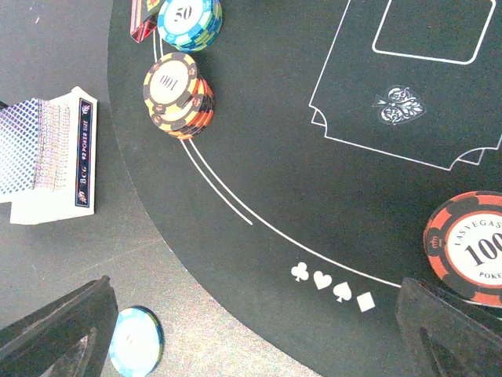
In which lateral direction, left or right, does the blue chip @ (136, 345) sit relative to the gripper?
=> left
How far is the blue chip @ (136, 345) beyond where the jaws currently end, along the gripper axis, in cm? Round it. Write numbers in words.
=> five centimetres
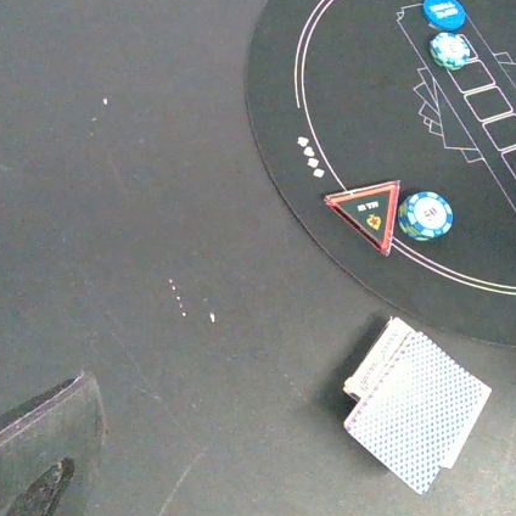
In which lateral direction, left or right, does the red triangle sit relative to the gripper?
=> right
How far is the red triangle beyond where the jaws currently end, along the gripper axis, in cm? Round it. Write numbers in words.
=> thirty centimetres
